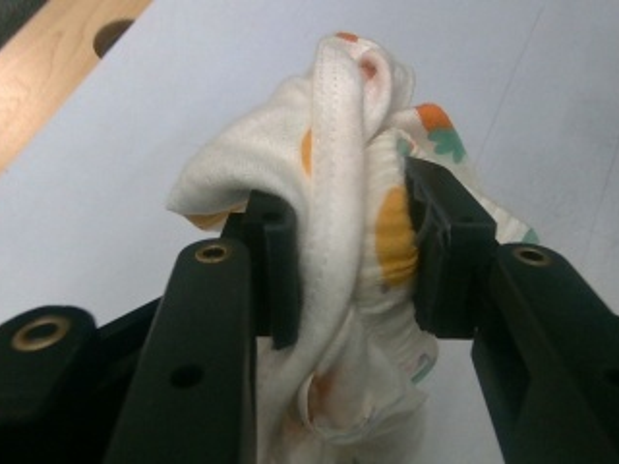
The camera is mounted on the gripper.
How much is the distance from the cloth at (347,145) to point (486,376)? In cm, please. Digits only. 5.6
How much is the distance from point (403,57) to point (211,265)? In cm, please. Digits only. 31.8
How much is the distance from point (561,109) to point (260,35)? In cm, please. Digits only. 25.1
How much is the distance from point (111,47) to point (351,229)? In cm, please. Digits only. 36.3
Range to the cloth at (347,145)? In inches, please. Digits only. 3.7
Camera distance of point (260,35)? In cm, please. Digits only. 34.8
